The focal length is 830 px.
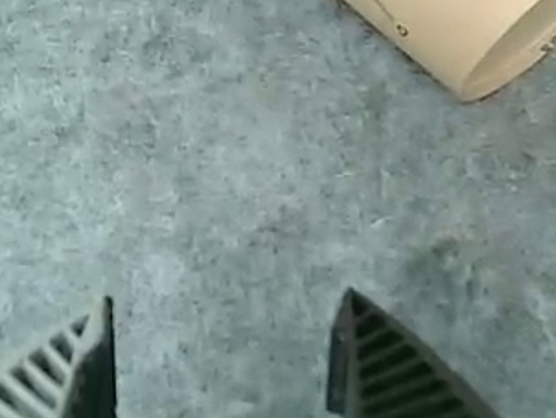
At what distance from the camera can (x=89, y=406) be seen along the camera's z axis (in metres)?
0.108

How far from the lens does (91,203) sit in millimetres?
193

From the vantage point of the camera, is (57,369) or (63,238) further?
(63,238)

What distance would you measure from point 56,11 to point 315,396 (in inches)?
4.72

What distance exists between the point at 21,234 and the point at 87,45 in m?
0.054

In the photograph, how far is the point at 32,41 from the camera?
212 millimetres

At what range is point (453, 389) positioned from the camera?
0.106 metres

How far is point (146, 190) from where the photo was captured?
19.5 cm

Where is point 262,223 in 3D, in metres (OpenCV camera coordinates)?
(-0.004, 0.003, 0.191)

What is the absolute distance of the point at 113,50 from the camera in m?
0.210

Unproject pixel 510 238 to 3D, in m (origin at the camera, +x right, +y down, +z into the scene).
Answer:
(0.051, 0.006, 0.189)

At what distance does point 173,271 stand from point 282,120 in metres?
0.046

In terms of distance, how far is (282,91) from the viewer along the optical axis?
0.670 ft

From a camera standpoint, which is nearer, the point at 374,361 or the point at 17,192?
the point at 374,361

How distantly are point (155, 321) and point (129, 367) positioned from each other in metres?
0.011

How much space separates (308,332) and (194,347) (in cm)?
2.5

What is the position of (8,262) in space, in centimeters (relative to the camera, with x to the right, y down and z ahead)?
(-6.2, 1.2, 18.8)

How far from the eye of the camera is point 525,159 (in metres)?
0.196

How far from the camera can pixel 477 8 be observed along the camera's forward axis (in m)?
0.175

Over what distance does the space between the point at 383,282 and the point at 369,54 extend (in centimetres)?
5.9

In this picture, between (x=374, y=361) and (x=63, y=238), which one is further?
(x=63, y=238)
